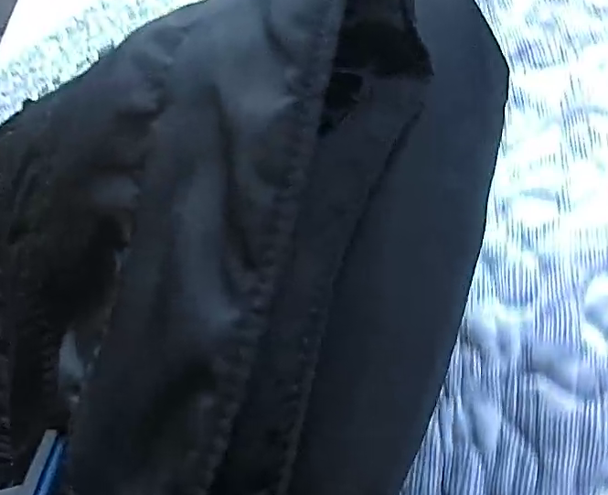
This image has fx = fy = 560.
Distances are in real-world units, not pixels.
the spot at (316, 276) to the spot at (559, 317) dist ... 10.5 cm
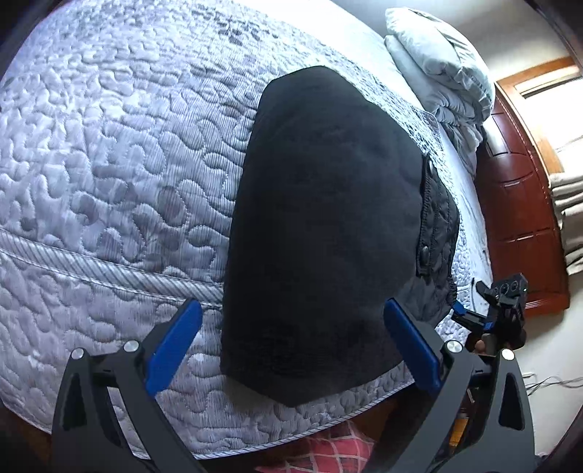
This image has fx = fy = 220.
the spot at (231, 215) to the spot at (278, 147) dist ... 7.2 cm
